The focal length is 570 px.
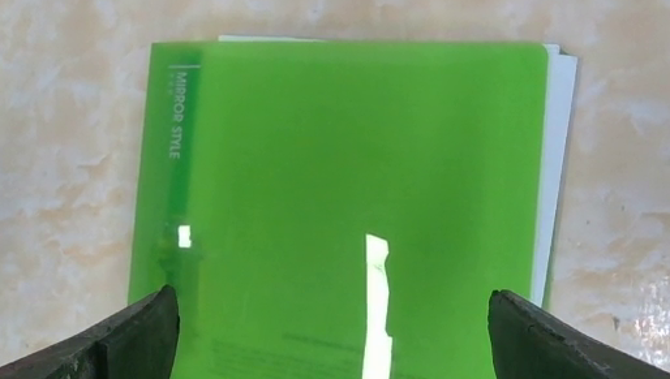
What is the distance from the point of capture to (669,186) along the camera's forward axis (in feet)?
0.917

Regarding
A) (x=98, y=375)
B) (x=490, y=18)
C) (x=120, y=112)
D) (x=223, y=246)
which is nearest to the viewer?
(x=98, y=375)

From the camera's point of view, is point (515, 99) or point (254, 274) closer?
point (515, 99)

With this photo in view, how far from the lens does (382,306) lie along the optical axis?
1.036 feet

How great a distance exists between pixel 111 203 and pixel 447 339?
235 mm

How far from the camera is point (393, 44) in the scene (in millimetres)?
329

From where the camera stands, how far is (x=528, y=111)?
0.992 ft

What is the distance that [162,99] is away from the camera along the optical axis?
1.220 feet

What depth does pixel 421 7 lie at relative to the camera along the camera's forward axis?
0.327 meters

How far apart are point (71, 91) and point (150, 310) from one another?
319 mm

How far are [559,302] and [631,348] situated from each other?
0.135ft

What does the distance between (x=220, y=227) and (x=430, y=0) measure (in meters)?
0.183

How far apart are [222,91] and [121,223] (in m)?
0.110

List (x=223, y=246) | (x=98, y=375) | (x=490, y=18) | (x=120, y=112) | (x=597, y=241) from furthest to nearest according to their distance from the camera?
1. (x=120, y=112)
2. (x=223, y=246)
3. (x=490, y=18)
4. (x=597, y=241)
5. (x=98, y=375)

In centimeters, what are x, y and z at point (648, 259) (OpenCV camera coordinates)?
(15.9, 3.6, 27.9)

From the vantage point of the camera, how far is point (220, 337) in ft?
1.130

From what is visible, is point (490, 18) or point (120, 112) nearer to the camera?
point (490, 18)

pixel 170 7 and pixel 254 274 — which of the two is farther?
pixel 170 7

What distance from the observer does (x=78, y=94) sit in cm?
39.4

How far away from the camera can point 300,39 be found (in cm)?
34.8

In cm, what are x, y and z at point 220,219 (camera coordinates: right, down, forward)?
(-7.1, 1.9, 35.2)

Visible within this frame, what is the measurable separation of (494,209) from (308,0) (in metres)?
0.168

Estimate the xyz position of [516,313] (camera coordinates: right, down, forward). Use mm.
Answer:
(41, 28, 124)
